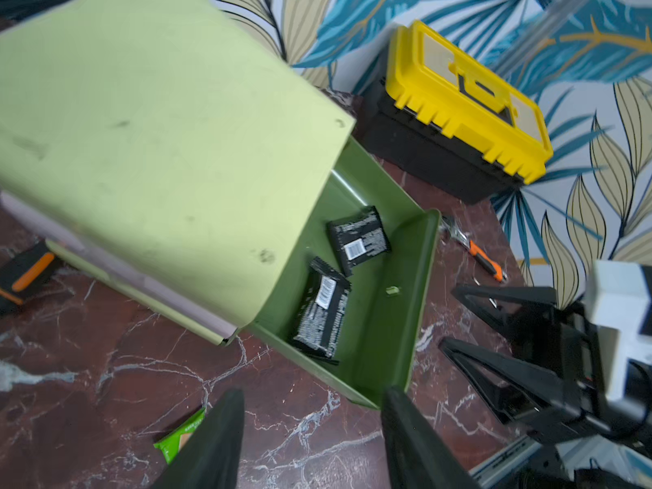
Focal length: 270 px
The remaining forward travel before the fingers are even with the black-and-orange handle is 16 cm.
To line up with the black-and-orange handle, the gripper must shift left.
